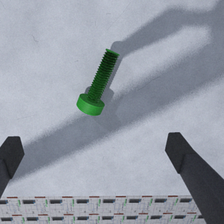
- The bolt at <98, 86> sideways from the fingers: how far in centimeters? Leave out the unit. Use signs: + is right.
= 0.5
- Going 20 cm along the direction the fingers point: short of the bolt at <98, 86> still?
= No
- How much up-down offset separates the bolt at <98, 86> from the TCP's approach line in the tool frame in centimeters? Leave out the unit. Count up as positive.
= 0.6
